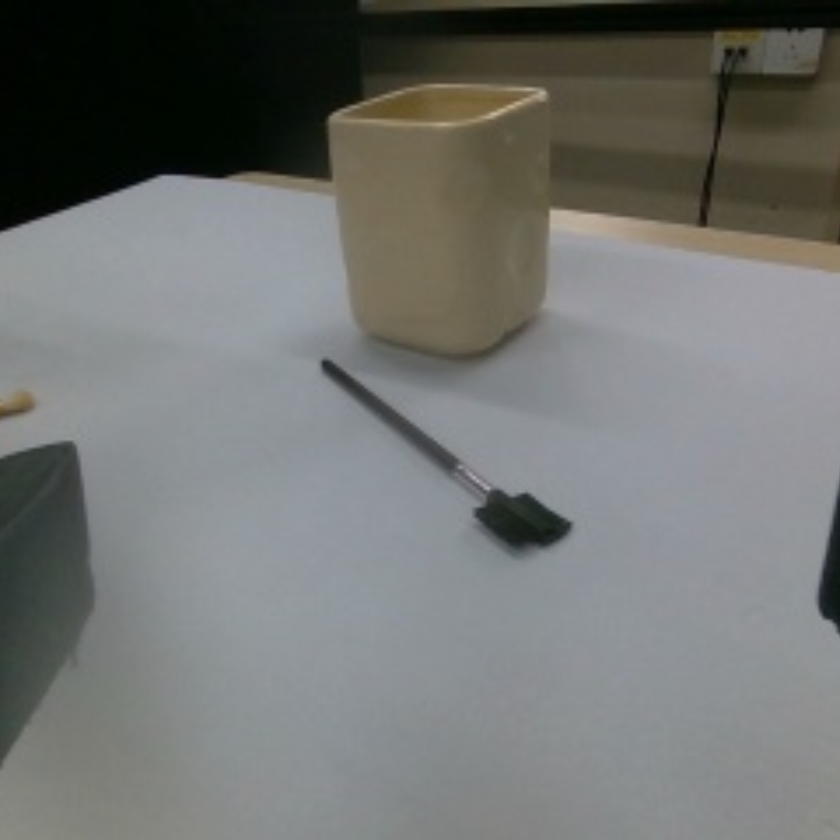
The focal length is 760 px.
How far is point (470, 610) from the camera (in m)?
0.230
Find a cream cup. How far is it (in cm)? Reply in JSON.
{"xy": [442, 218], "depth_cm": 32.2}
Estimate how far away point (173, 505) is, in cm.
28.9
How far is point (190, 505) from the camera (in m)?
0.288
